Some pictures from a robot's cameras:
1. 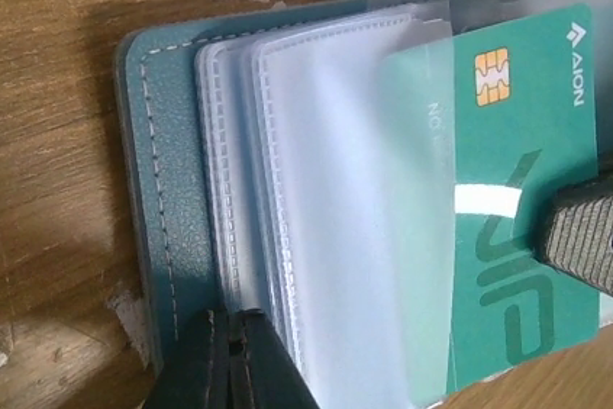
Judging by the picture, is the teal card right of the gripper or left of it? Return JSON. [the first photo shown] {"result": "right"}
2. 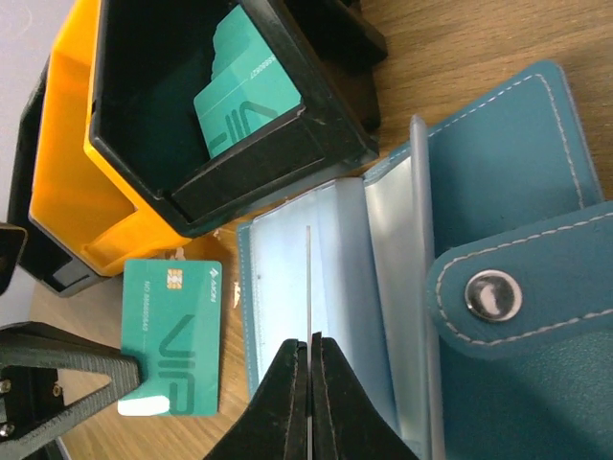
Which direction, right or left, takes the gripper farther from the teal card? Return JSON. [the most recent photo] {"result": "right"}
